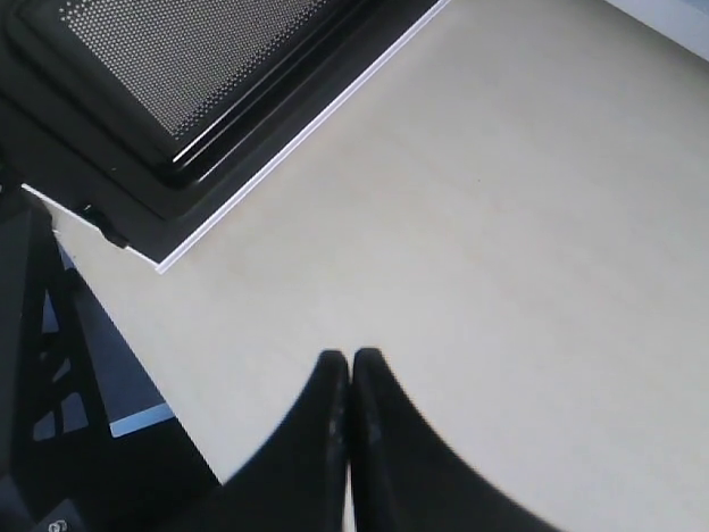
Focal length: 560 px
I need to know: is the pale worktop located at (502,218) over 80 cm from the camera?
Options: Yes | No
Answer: No
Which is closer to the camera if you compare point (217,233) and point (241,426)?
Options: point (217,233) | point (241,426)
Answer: point (241,426)
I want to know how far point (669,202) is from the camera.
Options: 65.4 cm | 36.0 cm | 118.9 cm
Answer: 36.0 cm
